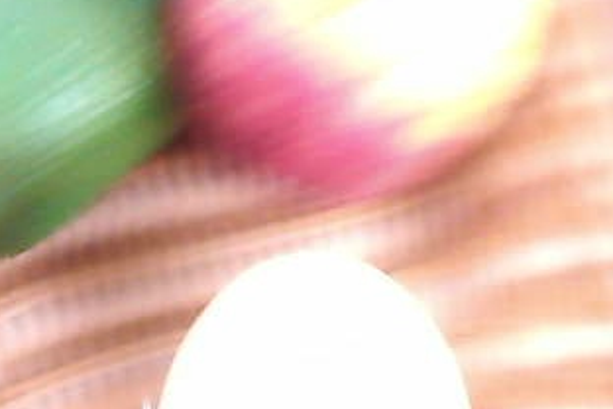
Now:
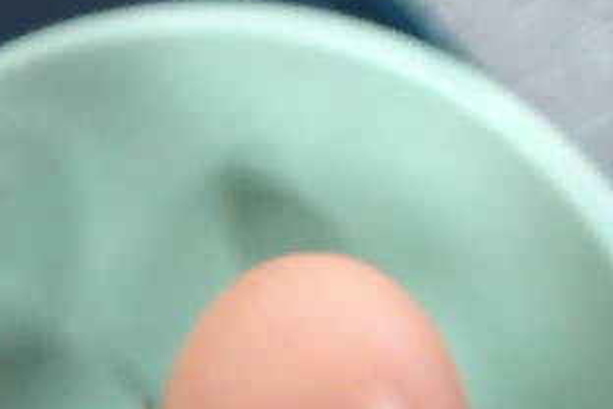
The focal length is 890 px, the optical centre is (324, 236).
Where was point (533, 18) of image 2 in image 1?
out of view
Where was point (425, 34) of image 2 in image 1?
out of view
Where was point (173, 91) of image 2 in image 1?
out of view
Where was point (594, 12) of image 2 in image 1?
out of view
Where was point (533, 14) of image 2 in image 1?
out of view
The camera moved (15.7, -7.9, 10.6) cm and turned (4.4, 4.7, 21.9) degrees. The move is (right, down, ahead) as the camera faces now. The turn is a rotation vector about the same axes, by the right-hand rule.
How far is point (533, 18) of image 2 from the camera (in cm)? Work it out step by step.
Match in image 1: out of view, so can't triangulate
Depth by eye: about 20.6 cm
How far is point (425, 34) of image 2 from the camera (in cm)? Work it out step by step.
Match in image 1: out of view, so can't triangulate
Depth by eye: about 19.7 cm
